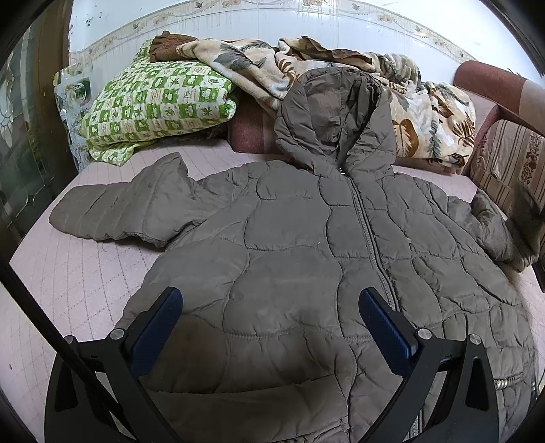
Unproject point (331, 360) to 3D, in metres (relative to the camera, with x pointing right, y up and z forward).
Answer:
(0.046, -0.102, 0.133)

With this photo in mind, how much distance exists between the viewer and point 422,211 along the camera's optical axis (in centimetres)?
28.9

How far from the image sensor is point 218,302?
0.167 metres

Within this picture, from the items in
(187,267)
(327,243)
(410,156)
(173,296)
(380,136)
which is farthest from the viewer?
(410,156)

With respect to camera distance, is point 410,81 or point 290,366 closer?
point 290,366

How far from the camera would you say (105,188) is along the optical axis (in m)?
0.340

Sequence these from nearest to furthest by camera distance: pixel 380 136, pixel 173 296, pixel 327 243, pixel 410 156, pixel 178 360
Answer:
pixel 173 296 → pixel 178 360 → pixel 327 243 → pixel 380 136 → pixel 410 156

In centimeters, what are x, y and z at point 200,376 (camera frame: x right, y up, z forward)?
(-5.1, -10.7, 11.8)

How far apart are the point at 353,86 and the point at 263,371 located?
52.3cm

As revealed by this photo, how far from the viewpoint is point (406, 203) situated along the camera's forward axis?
0.993 feet

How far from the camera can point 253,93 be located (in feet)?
1.357

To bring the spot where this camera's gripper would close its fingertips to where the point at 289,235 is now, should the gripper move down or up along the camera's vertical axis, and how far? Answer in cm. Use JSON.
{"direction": "up", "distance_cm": 2.5}

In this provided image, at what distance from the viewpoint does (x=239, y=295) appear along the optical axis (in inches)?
6.79

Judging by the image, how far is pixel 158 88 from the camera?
36.4cm

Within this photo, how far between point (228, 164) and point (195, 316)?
1.243ft

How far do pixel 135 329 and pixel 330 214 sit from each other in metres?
0.261

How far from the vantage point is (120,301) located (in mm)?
183

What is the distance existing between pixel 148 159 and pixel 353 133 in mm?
512

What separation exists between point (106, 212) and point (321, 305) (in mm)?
351

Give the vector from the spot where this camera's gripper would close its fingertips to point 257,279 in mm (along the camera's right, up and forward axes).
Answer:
(-13, -12, 54)

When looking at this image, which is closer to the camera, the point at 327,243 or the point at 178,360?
the point at 178,360

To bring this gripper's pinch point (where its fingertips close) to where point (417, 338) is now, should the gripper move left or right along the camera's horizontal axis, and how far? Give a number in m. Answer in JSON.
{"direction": "right", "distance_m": 0.058}

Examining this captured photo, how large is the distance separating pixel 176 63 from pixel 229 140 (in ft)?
0.938

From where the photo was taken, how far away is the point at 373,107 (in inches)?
14.86

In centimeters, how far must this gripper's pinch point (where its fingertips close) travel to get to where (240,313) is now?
5.2

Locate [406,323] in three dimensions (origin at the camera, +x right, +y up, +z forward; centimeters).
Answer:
(5.9, -4.2, 7.2)

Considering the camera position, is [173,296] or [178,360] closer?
[173,296]
